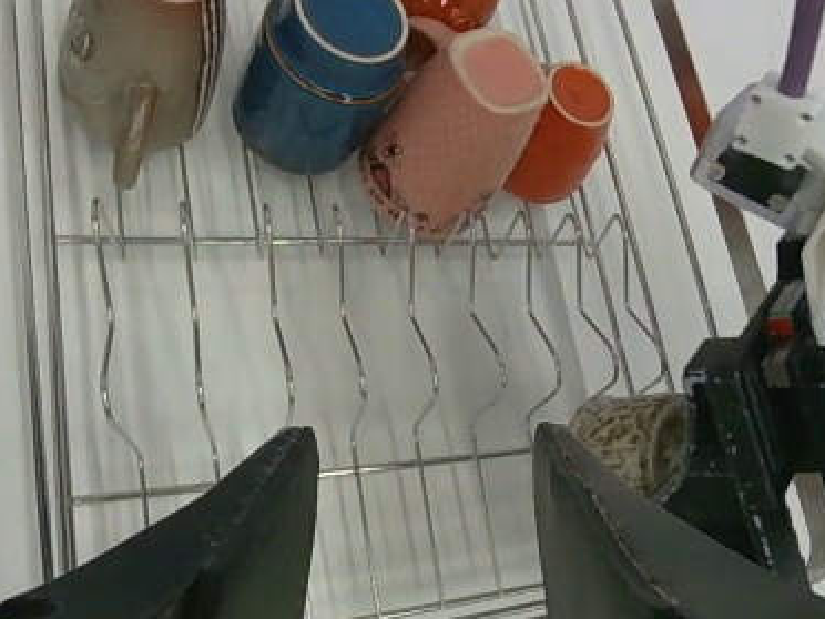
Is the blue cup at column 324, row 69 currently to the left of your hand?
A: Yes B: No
A: Yes
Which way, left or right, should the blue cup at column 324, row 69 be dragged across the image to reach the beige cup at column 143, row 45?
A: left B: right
A: left
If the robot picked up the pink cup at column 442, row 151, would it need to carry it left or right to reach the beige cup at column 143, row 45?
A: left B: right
A: left
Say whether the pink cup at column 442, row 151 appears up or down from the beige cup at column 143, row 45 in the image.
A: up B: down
B: down
